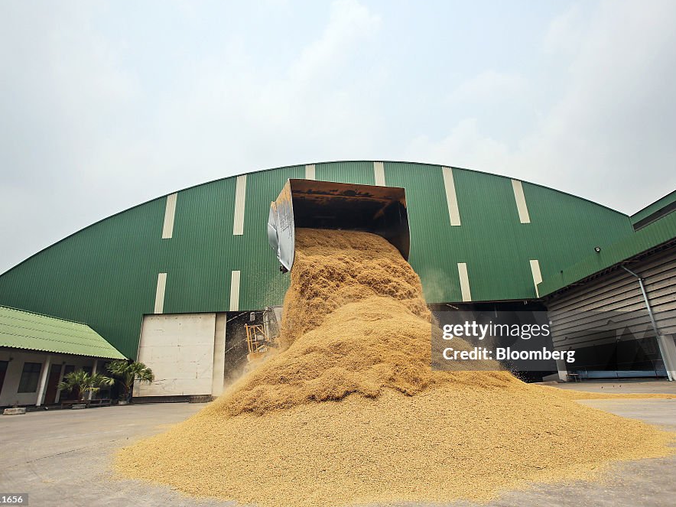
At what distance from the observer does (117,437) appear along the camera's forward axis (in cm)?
515

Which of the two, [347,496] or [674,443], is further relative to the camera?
[674,443]

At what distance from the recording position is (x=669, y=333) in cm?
1003

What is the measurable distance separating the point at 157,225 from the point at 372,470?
64.0 ft

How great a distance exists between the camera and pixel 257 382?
4.15 meters

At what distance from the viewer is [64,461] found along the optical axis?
12.0ft

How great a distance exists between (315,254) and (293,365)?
7.56ft

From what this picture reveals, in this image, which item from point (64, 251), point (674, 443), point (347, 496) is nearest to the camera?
point (347, 496)

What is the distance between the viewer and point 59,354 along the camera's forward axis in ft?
51.3

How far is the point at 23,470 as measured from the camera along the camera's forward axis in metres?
3.36

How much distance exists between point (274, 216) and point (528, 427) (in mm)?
5990

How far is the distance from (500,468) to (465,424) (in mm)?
545

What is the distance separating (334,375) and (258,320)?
46.6 ft

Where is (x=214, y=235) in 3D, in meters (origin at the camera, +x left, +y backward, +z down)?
(6.08, -18.62, -0.91)

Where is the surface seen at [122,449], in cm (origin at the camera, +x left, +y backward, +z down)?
(229, -406, 209)

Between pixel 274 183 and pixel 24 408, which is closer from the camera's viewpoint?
pixel 24 408

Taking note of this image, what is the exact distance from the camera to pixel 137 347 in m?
17.8

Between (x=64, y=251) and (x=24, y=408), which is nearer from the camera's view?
(x=24, y=408)

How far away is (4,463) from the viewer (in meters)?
3.72

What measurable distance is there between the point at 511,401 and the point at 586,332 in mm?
13023

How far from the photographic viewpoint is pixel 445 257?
17495 mm

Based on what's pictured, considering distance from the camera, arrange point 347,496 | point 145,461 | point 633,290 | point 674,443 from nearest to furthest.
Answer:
point 347,496
point 674,443
point 145,461
point 633,290

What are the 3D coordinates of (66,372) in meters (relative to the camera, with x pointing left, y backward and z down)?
(12.43, -17.61, 5.45)
